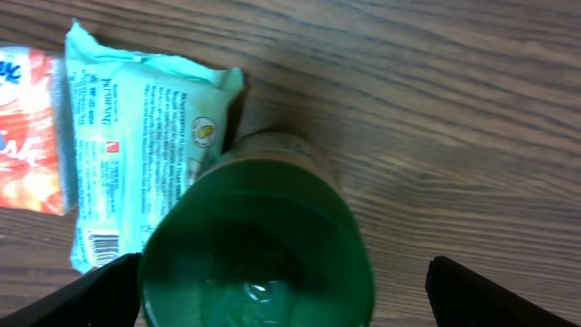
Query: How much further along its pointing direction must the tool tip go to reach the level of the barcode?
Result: Estimated 1.7 in.
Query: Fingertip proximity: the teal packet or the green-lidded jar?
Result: It would be the green-lidded jar.
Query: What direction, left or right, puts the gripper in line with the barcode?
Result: The answer is left.
